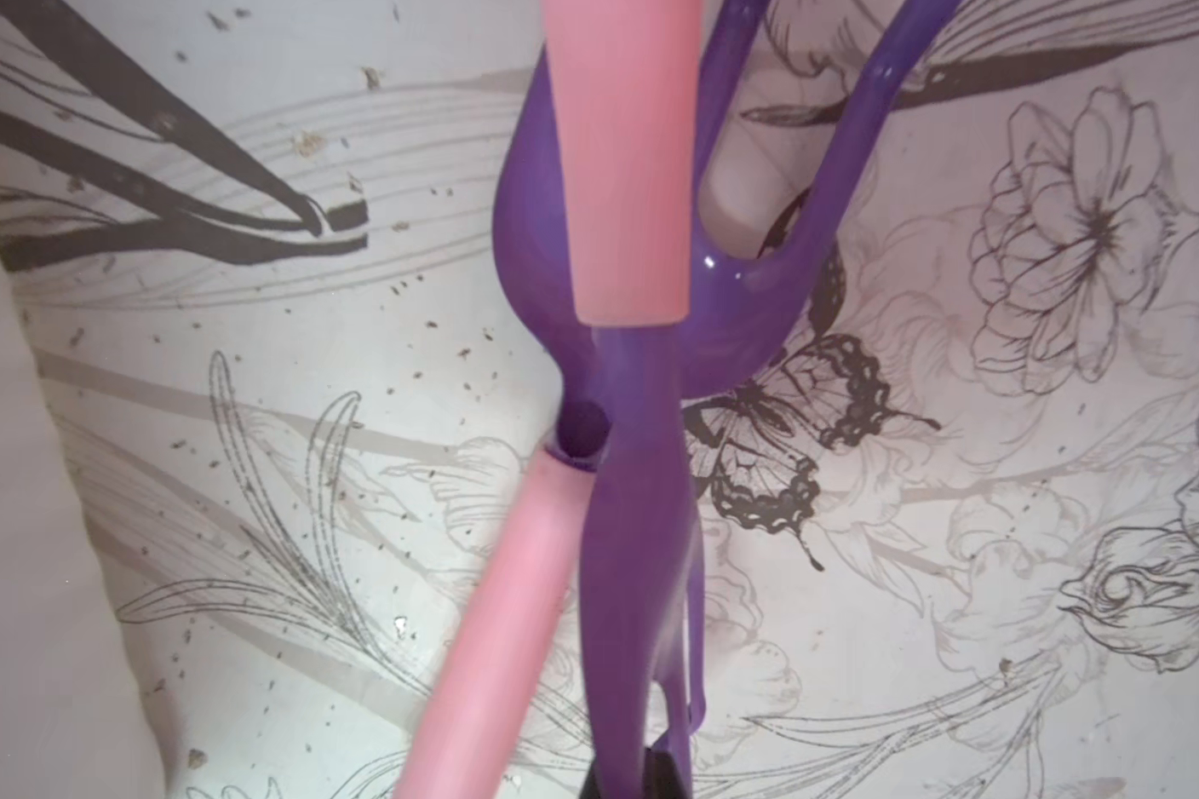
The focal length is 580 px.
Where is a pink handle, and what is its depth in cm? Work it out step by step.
Location: (477, 709)
Edge pixels: (452, 643), (538, 677)
Size in pixels = √((538 - 452)² + (677 - 643)²) = 92 px
True size ≈ 2.1 cm
Distance from the camera = focal length × true size / size in pixels = 580 × 2.1 / 92 = 13.2 cm
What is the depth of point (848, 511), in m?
0.152
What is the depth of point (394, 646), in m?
0.153
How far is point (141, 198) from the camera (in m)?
0.123
